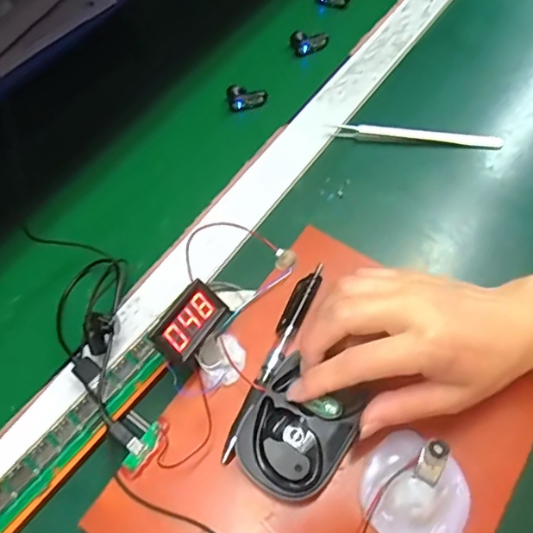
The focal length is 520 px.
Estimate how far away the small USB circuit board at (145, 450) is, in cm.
32.8
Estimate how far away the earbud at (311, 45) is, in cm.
51.4
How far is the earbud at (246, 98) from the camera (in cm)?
48.6
